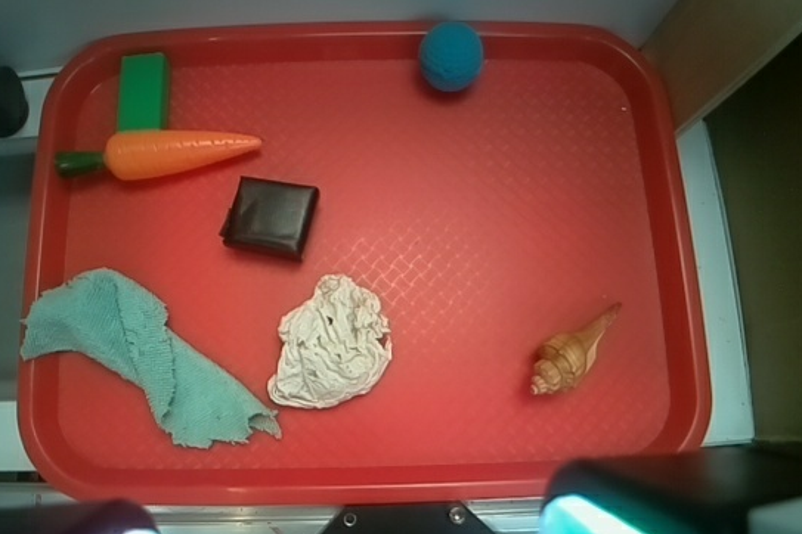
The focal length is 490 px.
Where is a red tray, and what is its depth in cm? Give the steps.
Location: (504, 462)
Opposite edges: (27, 271), (691, 255)
Span in pixels = √((691 − 27)² + (271 − 255)²) = 664 px
True span ≈ 40.2 cm
Distance from the camera = focal length × true span ÷ span in pixels = 490 × 40.2 ÷ 664 = 29.7 cm
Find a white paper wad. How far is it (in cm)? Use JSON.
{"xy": [333, 341], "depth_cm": 26.9}
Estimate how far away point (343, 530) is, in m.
0.260
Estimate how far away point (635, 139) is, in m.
0.314
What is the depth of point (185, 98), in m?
0.313
